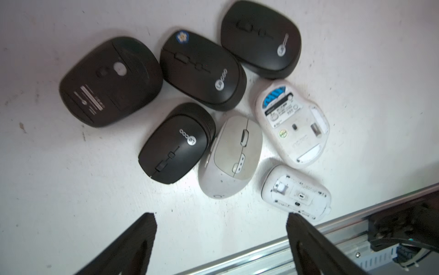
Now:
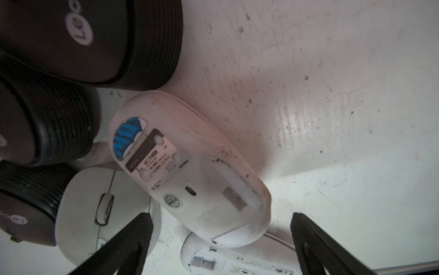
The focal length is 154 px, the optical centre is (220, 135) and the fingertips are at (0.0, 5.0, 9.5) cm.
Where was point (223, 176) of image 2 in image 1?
[314, 116]
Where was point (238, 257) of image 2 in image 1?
[300, 182]
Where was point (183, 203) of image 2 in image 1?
[289, 134]
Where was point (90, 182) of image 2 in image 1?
[238, 122]
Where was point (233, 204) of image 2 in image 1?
[314, 132]
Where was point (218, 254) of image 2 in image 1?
[290, 180]
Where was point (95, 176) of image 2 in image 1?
[240, 120]
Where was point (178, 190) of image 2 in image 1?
[289, 126]
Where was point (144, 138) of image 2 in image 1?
[283, 97]
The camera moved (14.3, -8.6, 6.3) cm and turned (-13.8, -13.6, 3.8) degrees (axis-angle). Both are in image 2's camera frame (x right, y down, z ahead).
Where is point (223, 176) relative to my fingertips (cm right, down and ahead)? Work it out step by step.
In image 1: (314, 116)
Lens distortion: small
With the camera's turn undone = (314, 116) rotated by (13.8, 13.6, -3.8) degrees = (381, 58)
Parallax in x = 381 − 223 = 158 px
Pixels from centre = 381 − 220 = 161 px
Depth = (focal length × move right − pixels from centre × move ahead) / parallax = (154 × 14.3 − 161 × 6.3) / 158 = (2202.2 − 1014.3) / 158 = 1187.9 / 158 = 7.5 cm
Right of the camera = (x − centre x) × depth / focal length = (223 − 220) × 7.5 / 154 = 0.1 cm
Down from the camera = (y − centre y) × depth / focal length = (176 − 135) × 7.5 / 154 = 2.0 cm
Offset = (right, down, depth) − fingertips = (0.1, 2.0, 7.5) − (0.0, 5.0, 9.5) = (0.1, -3.0, -2.0) cm
Between the fingers? no
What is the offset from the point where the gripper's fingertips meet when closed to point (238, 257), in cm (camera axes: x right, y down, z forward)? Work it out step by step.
In image 1: (300, 182)
Lens distortion: small
With the camera's turn undone = (300, 182) rotated by (13.8, 13.6, -3.8) degrees = (351, 141)
Parallax in y = 141 − 257 = -116 px
Pixels from centre = 141 − 135 = 6 px
Depth = (focal length × move down − pixels from centre × move ahead) / parallax = (154 × (-8.6) − 6 × 6.3) / (-116) = (-1324.4 − 37.8) / (-116) = -1362.2 / (-116) = 11.7 cm
Right of the camera ≈ 1.4 cm
Down from the camera ≈ 8.7 cm
Offset = (right, down, depth) − fingertips = (1.4, 8.7, 11.7) − (0.0, 5.0, 9.5) = (1.4, 3.7, 2.2) cm
Between the fingers? no
